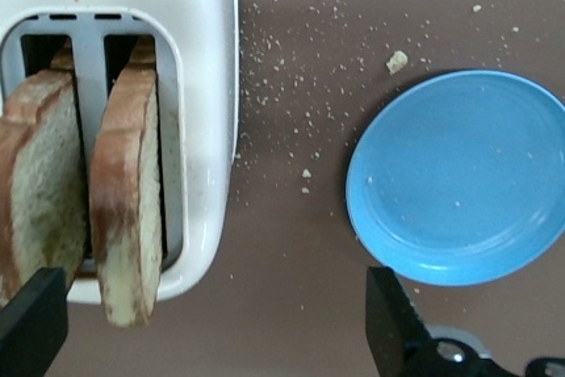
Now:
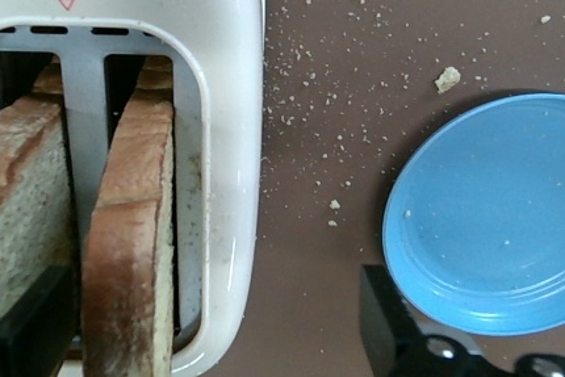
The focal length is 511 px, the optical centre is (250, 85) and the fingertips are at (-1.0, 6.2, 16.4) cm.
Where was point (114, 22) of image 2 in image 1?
[111, 9]
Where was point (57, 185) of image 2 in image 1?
[70, 134]
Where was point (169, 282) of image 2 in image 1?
[156, 210]
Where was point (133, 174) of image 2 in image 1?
[125, 112]
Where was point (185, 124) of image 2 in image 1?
[166, 86]
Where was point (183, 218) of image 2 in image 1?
[166, 161]
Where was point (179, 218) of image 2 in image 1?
[163, 161]
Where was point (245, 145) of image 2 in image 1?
[212, 102]
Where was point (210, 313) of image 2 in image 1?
[190, 235]
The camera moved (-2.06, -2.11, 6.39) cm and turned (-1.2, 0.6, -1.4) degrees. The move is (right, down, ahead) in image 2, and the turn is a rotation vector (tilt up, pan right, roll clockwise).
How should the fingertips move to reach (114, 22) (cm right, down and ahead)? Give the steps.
In image 1: (111, 9)
Lens distortion: small
Corrected for the turn = (111, 9) rotated by (1.2, -0.6, 1.4) degrees = (107, -6)
Disparity in y = -6 - 22 = -28 px
Pixels from centre = -6 - 85 = -91 px
Depth = (focal length * move down - pixels from centre * move ahead) / disparity = (511 * (-2.11) - (-91) * 6.39) / (-28) = (-1078.21 - (-581.49)) / (-28) = -496.72 / (-28) = 17.7 cm
Right of the camera = (x - centre x) * depth / focal length = (114 - 250) * 17.7 / 511 = -4.7 cm
Down from the camera = (y - centre y) * depth / focal length = (22 - 85) * 17.7 / 511 = -2.2 cm
Offset = (right, down, depth) - fingertips = (-4.7, -2.2, 17.7) - (-1.0, 6.2, 16.4) = (-3.7, -8.4, 1.3) cm
Would closing now pinch that exact spot? no
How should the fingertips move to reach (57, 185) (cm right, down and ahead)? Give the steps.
In image 1: (70, 134)
Lens distortion: small
Corrected for the turn = (70, 134) rotated by (1.2, -0.6, 1.4) degrees = (63, 119)
Disparity in y = 119 - 185 = -66 px
Pixels from centre = 119 - 85 = 34 px
Depth = (focal length * move down - pixels from centre * move ahead) / disparity = (511 * (-2.11) - 34 * 6.39) / (-66) = (-1078.21 - 217.26) / (-66) = -1295.47 / (-66) = 19.6 cm
Right of the camera = (x - centre x) * depth / focal length = (57 - 250) * 19.6 / 511 = -7.4 cm
Down from the camera = (y - centre y) * depth / focal length = (185 - 85) * 19.6 / 511 = 3.8 cm
Offset = (right, down, depth) - fingertips = (-7.4, 3.8, 19.6) - (-1.0, 6.2, 16.4) = (-6.4, -2.4, 3.2) cm
Would closing now pinch that exact spot? no
